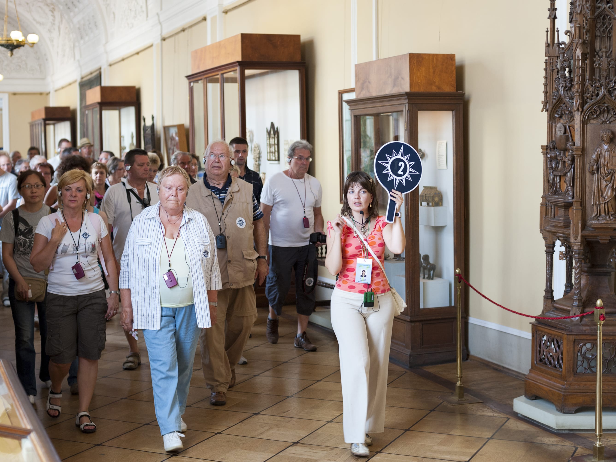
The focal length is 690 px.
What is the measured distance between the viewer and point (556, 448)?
429 centimetres

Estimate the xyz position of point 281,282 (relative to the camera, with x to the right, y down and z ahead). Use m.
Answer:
(-0.26, 0.52, 6.98)

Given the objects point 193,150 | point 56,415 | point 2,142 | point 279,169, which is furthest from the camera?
point 2,142

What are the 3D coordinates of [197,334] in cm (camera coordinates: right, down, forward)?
(-71, 67, 449)

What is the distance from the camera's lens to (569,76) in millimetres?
4726

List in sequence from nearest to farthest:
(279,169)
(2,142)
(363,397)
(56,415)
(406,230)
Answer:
(363,397), (56,415), (406,230), (279,169), (2,142)

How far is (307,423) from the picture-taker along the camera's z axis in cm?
481

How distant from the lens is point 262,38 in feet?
29.0

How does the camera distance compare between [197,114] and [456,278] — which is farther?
[197,114]

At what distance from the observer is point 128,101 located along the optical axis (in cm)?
1578

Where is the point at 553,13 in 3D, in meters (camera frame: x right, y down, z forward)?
(1.71, -1.51, 4.82)

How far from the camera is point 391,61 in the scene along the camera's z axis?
246 inches

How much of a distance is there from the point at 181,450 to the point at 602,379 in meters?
2.79

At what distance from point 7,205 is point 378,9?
5.57 metres

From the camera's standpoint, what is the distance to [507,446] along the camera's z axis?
14.3 feet

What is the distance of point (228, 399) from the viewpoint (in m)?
5.39

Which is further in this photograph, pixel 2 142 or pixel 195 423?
pixel 2 142

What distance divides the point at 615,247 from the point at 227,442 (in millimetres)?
2934

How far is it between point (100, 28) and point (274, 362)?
14239mm

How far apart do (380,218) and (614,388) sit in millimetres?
1970

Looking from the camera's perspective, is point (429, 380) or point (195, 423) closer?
point (195, 423)

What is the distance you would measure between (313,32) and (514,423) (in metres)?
5.77

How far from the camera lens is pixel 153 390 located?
466 cm
